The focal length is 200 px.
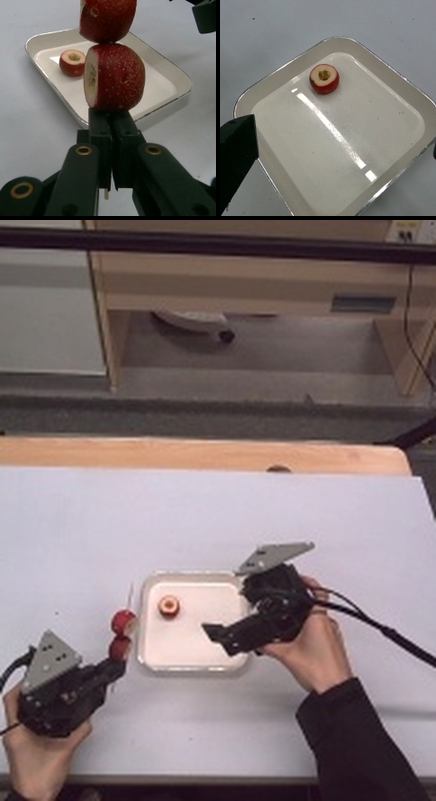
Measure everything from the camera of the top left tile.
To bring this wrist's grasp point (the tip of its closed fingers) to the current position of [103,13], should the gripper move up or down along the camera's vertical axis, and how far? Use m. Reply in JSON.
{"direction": "up", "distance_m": 0.048}

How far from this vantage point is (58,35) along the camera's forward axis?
9.17 inches

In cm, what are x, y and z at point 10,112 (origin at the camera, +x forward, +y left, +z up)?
(15.9, 8.4, -0.4)

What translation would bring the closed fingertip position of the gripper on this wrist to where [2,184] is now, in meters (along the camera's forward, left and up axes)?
(0.007, 0.066, -0.044)

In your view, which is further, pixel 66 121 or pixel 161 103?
pixel 161 103

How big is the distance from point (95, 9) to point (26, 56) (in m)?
0.158

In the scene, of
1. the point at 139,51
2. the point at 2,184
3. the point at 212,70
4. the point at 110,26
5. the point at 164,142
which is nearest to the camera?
the point at 110,26

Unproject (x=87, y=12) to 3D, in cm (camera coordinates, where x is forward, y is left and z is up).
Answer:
(8.7, 0.9, 4.3)

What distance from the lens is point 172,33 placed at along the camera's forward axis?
0.361 m

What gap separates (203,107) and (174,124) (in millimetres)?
56

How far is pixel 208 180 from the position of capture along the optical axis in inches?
6.59

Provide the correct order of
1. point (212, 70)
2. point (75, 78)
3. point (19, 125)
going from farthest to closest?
point (212, 70) → point (75, 78) → point (19, 125)

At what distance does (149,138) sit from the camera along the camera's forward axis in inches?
7.14

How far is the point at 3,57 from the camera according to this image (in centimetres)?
20.4

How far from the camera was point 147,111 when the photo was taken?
0.659ft

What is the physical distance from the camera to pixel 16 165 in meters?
0.131

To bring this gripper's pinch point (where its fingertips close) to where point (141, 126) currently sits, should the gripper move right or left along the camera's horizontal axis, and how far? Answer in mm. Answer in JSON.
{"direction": "right", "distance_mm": 34}

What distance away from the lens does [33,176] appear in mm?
130

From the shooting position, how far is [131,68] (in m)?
0.084

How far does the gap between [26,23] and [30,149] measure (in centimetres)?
20.4

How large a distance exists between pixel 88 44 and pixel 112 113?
0.187 metres

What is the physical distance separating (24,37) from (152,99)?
176mm

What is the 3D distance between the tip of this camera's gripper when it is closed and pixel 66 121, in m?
0.066

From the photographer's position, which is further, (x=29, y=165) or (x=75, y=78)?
(x=75, y=78)

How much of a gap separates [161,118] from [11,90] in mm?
150

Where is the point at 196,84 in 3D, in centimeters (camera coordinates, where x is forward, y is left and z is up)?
(26.2, -11.2, 2.9)

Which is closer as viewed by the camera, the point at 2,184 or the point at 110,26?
the point at 110,26
